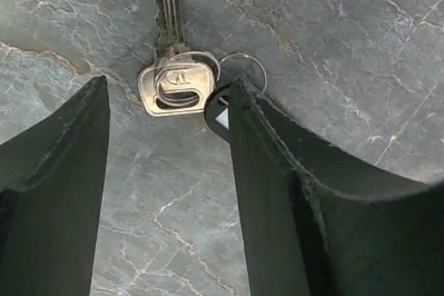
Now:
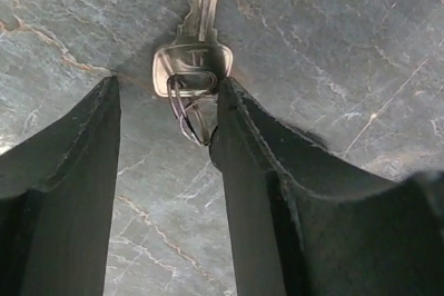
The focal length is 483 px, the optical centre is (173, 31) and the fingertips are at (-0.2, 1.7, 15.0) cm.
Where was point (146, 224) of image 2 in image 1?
[189, 254]
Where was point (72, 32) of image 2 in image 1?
[136, 74]
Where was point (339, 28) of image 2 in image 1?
[363, 60]
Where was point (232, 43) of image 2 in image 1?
[272, 78]
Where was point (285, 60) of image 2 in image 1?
[318, 91]
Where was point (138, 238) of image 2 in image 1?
[181, 269]
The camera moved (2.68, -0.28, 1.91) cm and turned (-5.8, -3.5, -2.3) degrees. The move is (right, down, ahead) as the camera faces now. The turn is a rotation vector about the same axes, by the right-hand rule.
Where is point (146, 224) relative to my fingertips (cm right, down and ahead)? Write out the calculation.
Match in image 1: (189, 254)
Lens distortion: small
Corrected for the turn = (189, 254) rotated by (5.8, 3.5, 2.3) degrees = (210, 199)
Shift in x = 210 - 146 = 64 px
Pixels from centre = 210 - 173 = 37 px
Depth = (focal length * move right - pixels from centre * move ahead) / shift = (483 * 2.68 - 37 * 1.91) / 64 = (1294.44 - 70.67) / 64 = 1223.77 / 64 = 19.1 cm
Right of the camera = (x - centre x) * depth / focal length = (146 - 173) * 19.1 / 483 = -1.1 cm
Down from the camera = (y - centre y) * depth / focal length = (224 - 31) * 19.1 / 483 = 7.6 cm
Offset = (right, down, depth) - fingertips = (-1.1, 7.6, 19.1) - (-0.2, 1.7, 15.0) = (-0.9, 5.9, 4.1) cm
Between the fingers? no
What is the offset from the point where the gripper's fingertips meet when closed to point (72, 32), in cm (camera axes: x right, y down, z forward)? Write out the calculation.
Match in image 1: (136, 74)
Lens distortion: small
Corrected for the turn = (136, 74) rotated by (5.8, 3.5, 2.3) degrees = (165, 24)
Shift in x = 165 - 72 = 93 px
Pixels from centre = 165 - 173 = -8 px
Depth = (focal length * move right - pixels from centre * move ahead) / shift = (483 * 2.68 - (-8) * 1.91) / 93 = (1294.44 - (-15.28)) / 93 = 1309.72 / 93 = 14.1 cm
Right of the camera = (x - centre x) * depth / focal length = (72 - 173) * 14.1 / 483 = -2.9 cm
Down from the camera = (y - centre y) * depth / focal length = (32 - 31) * 14.1 / 483 = 0.0 cm
Offset = (right, down, depth) - fingertips = (-2.9, 0.0, 14.1) - (-0.2, 1.7, 15.0) = (-2.7, -1.7, -0.9) cm
Between the fingers? maybe
